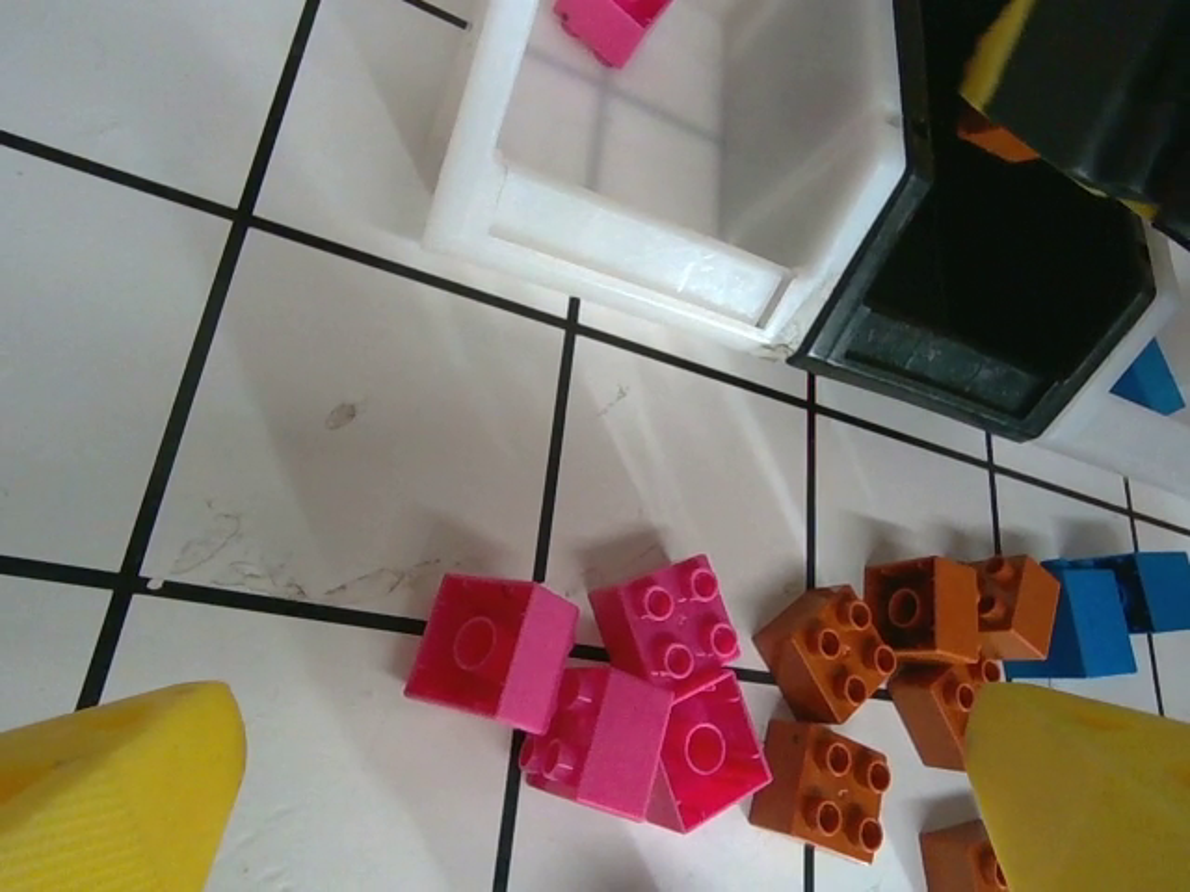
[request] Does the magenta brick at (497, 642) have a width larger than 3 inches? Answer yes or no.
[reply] No.
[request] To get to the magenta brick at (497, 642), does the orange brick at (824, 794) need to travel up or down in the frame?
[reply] Up.
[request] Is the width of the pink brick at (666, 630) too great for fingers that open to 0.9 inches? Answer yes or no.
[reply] Yes.
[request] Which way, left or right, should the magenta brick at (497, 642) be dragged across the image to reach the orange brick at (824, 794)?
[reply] Right.
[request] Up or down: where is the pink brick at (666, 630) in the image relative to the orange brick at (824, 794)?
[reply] Up.
